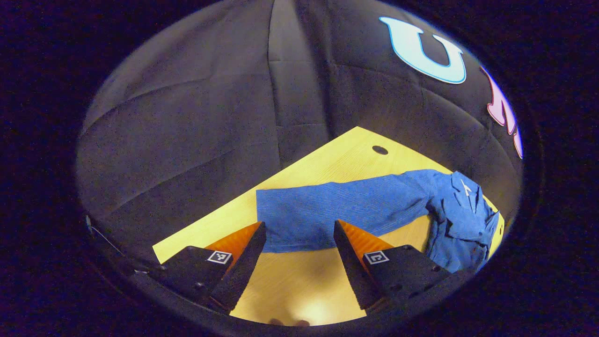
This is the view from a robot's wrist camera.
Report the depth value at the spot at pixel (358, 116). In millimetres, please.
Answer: 529 mm
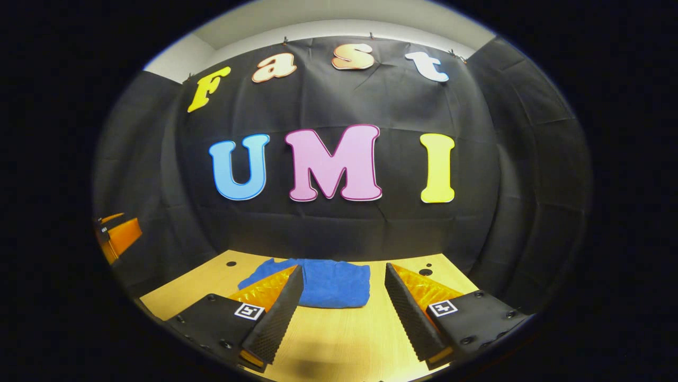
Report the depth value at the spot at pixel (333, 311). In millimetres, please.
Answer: 370 mm
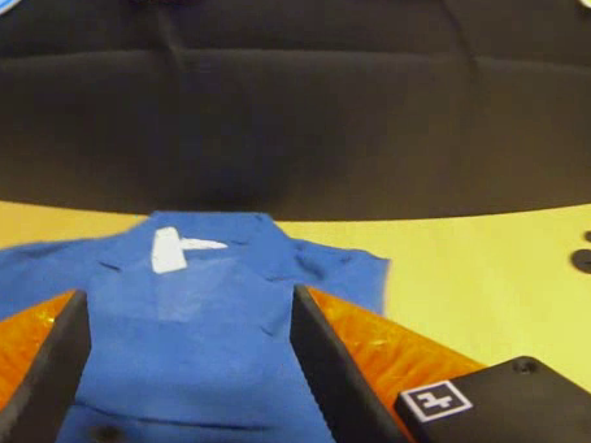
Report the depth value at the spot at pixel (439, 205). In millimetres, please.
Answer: 524 mm
